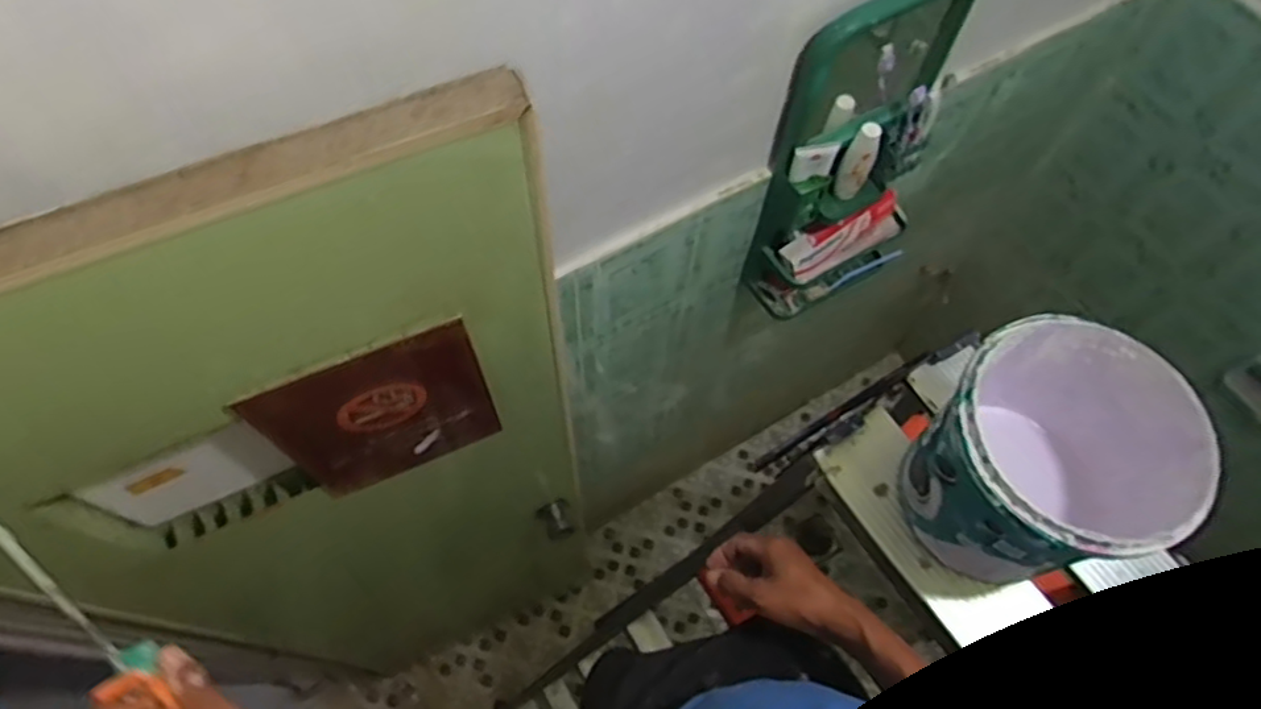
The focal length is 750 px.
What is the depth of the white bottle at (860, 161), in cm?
107.6
